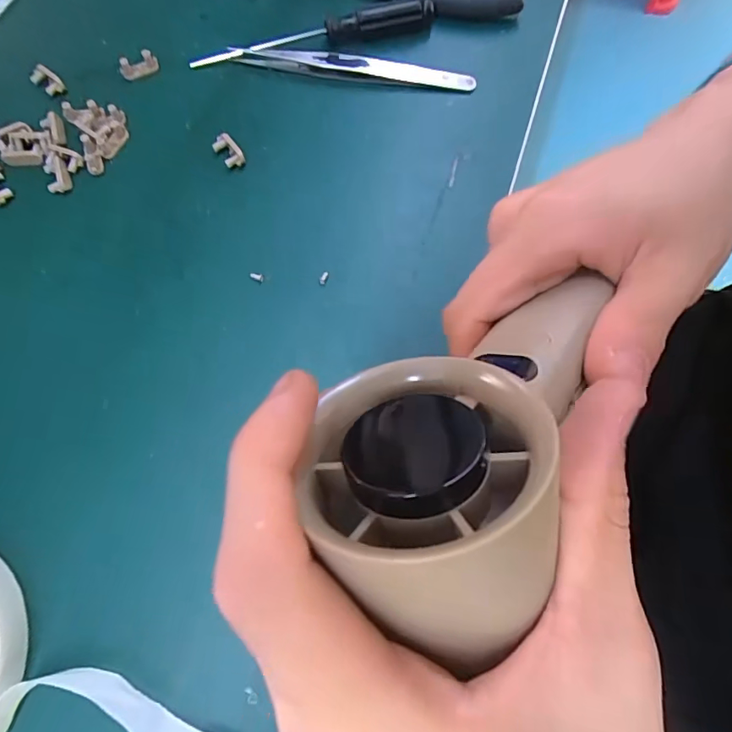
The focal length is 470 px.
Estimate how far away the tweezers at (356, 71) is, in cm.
25.2
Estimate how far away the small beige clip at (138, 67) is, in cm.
25.0
